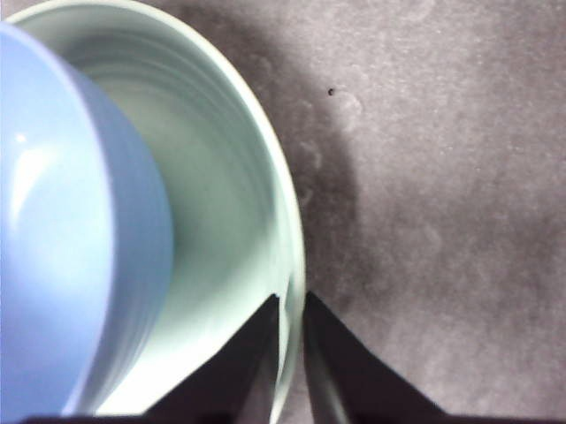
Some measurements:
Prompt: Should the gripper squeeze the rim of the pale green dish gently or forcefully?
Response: Gently

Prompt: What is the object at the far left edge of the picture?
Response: A light blue bowl or cup

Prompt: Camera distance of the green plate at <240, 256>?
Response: 149 millimetres

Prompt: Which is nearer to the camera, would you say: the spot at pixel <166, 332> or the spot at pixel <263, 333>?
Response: The spot at pixel <263, 333>

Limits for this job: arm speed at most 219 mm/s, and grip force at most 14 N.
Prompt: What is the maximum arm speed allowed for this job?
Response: The maximum arm speed is 219 mm/s.

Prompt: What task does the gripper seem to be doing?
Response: Grasping a dish by its rim

